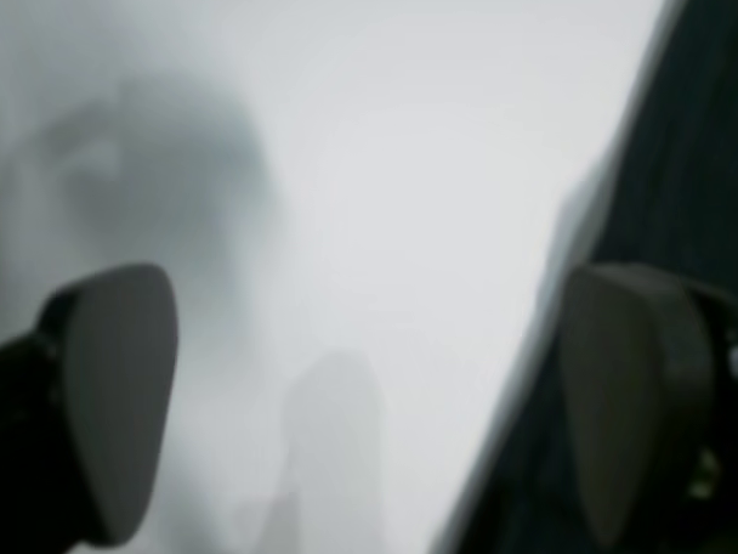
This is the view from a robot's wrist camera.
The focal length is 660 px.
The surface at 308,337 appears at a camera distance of 22.8 cm.
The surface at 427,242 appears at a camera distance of 23.1 cm.
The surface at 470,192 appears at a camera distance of 23.3 cm.
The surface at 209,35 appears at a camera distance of 25.0 cm.
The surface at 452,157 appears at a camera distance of 23.6 cm.
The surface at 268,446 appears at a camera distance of 22.2 cm.
